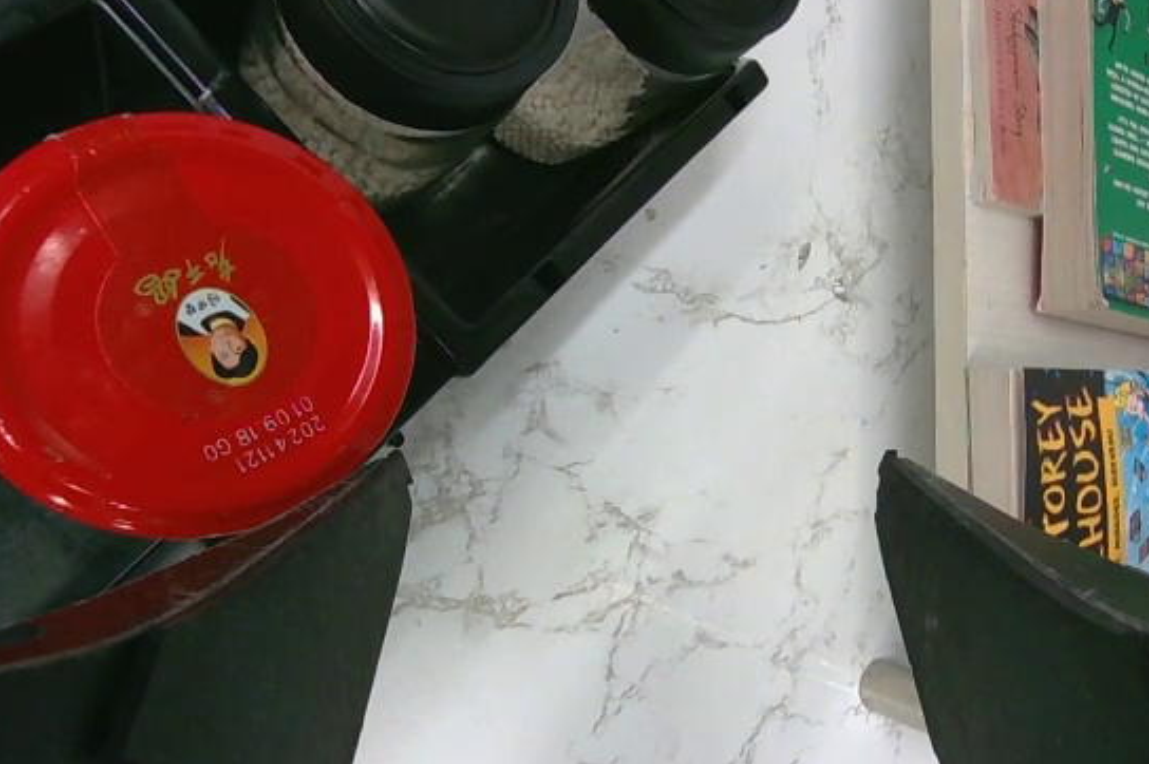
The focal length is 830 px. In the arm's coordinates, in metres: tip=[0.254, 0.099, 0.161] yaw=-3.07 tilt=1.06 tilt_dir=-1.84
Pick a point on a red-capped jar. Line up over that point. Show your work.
Red-capped jar: pixel (180, 317)
Where the gripper would land: (415, 465)
Gap right in the picture ≈ -0.073 m
Gap up in the picture ≈ 0.026 m
Picture right, in the arm's axes = (cos(yaw), sin(yaw)) = (cos(-3.07), sin(-3.07)) = (-0.997, -0.072)
Picture up, in the arm's axes = (-sin(yaw), cos(yaw)) = (0.072, -0.997)
Move = gap right · picture right + gap up · picture up = -0.073 · (-0.997, -0.072) + 0.026 · (0.072, -0.997) = (0.075, -0.021) m
Target = tip + move = (0.254, 0.099) + (0.075, -0.021) = (0.329, 0.078) m
Distance to move = √(0.075² + (-0.021)²) = 0.078 m
Lined up to begin with (within 0.02 m)? 0.078 ≥ 0.02, so no
